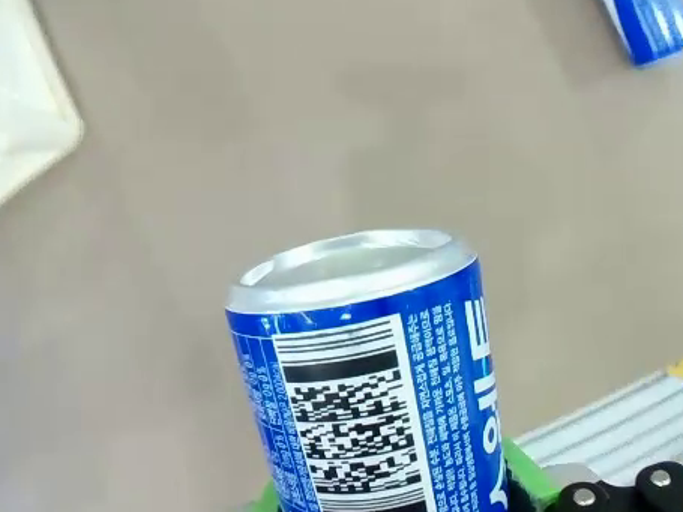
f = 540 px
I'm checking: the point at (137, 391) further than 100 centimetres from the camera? no
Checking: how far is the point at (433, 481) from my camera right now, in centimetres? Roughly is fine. 10 centimetres
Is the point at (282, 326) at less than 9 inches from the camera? yes
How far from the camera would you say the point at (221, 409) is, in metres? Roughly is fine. 0.40 metres
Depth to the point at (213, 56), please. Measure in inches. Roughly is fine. 13 inches
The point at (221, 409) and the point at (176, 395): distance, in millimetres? 37 millimetres
